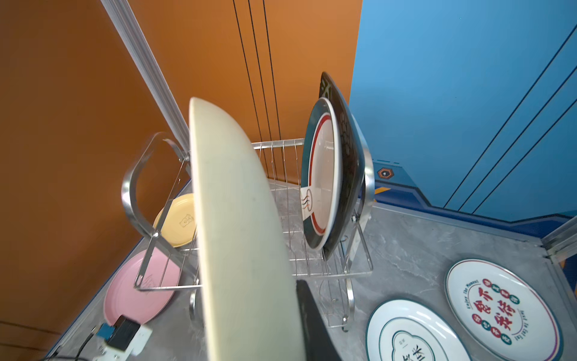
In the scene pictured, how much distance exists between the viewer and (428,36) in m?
0.38

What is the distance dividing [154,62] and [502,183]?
1032 mm

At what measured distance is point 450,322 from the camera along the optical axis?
0.46 m

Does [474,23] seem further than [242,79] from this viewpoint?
No

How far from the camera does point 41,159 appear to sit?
1.541 ft

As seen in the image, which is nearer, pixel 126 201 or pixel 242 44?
pixel 126 201

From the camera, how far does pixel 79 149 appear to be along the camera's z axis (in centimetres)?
53.0

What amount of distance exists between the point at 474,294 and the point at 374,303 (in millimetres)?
234

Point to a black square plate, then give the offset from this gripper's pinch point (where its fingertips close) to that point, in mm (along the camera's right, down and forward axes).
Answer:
(349, 162), offset (64, -61, 91)

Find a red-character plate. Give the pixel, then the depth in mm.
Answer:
(502, 309), 457 mm

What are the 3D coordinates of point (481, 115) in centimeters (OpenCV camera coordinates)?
(42.9, -11.8, 43.4)

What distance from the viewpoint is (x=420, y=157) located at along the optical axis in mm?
545

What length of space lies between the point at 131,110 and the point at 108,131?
0.300ft

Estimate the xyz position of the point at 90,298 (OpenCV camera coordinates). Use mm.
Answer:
(-573, 348, 607)

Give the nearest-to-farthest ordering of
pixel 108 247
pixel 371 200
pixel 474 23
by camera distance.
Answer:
pixel 371 200 → pixel 474 23 → pixel 108 247

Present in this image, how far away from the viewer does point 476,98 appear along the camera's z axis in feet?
1.37

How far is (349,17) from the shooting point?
0.40 metres

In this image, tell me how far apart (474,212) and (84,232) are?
44.41 inches

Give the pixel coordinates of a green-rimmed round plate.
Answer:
[322,174]

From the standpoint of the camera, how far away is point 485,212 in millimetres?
586
